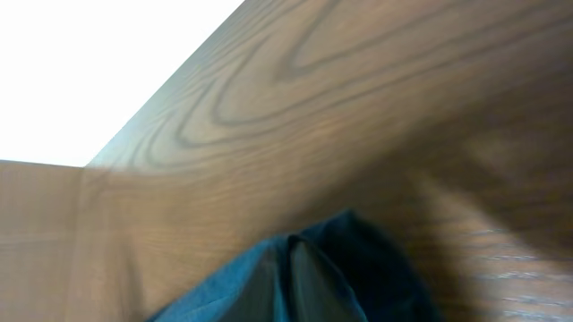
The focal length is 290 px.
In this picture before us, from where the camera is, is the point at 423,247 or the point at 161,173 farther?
the point at 161,173

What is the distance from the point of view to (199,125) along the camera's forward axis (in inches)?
12.75

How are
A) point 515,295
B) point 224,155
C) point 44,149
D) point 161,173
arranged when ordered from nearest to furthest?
point 515,295, point 224,155, point 161,173, point 44,149

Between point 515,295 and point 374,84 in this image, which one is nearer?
point 515,295

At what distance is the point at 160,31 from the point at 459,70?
11.80 inches

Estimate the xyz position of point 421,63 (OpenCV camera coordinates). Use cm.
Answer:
(7.0, -4.9, 14.7)

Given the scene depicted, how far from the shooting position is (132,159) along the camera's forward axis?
0.50 meters

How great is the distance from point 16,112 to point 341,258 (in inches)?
24.50

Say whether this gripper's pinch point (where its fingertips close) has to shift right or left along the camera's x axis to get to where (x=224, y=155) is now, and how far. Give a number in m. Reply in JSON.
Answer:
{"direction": "left", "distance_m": 0.057}

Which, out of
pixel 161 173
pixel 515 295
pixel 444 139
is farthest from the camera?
pixel 161 173

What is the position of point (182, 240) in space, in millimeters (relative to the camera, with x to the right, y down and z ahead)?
(-113, 90, 322)

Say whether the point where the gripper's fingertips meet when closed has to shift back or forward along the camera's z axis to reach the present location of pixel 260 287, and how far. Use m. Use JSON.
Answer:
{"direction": "back", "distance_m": 0.028}

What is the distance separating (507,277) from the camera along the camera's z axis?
0.11m

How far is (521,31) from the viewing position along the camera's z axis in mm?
117

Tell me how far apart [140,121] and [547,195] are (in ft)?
1.71

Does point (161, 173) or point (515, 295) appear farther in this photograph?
point (161, 173)

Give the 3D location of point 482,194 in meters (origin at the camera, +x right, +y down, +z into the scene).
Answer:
(0.083, 0.015, 0.121)

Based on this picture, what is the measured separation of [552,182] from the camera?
4.15 inches

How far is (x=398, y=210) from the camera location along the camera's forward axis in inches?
5.77

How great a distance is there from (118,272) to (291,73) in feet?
1.52

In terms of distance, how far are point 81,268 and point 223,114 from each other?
0.69 meters

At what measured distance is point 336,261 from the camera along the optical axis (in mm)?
170

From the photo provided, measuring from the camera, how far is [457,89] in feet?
0.44

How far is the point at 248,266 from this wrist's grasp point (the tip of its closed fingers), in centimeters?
14.7

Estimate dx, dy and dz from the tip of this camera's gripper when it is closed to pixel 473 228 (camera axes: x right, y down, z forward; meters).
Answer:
(0.080, -0.006, 0.027)

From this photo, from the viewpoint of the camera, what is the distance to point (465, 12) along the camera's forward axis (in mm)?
134

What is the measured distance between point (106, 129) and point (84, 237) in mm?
327
